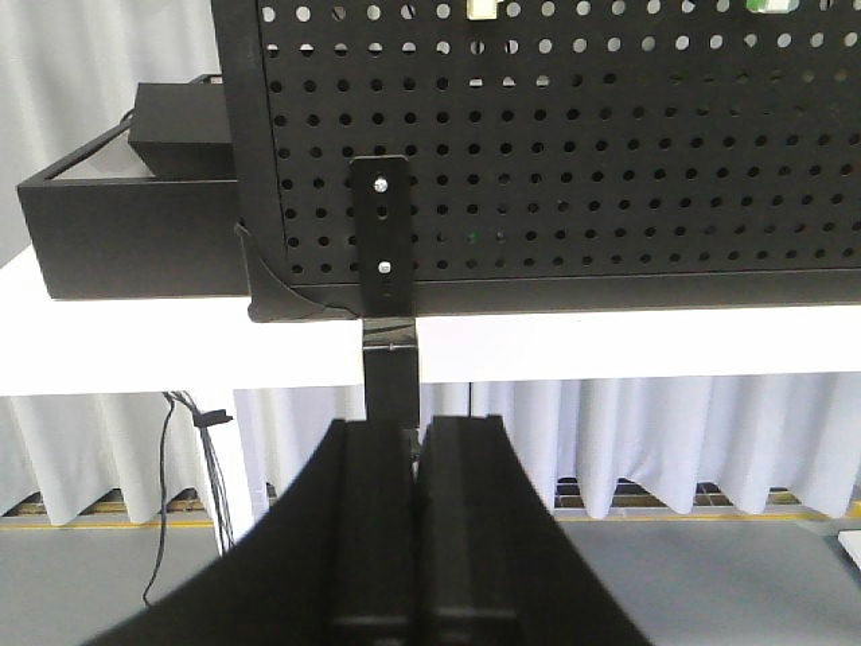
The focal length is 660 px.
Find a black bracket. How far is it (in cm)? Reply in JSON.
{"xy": [378, 178], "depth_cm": 33.6}
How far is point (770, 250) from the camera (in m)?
0.36
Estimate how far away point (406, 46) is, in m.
0.31
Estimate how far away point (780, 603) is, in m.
1.19
